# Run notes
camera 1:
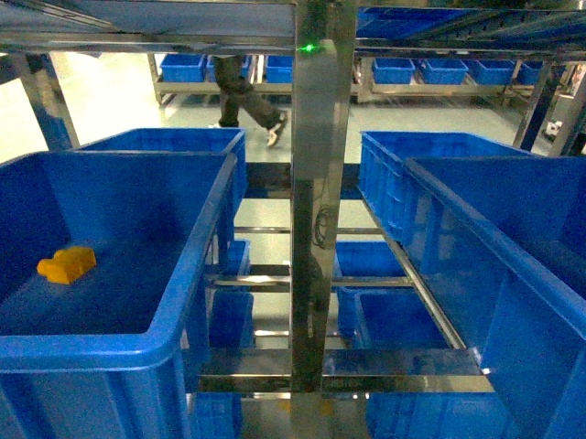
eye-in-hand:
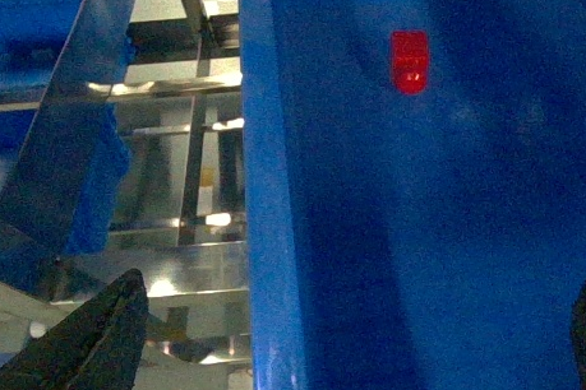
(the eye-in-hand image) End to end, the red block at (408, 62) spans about 6 cm.
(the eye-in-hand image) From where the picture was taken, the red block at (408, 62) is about 45 cm away.
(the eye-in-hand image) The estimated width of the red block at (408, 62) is 3 cm.
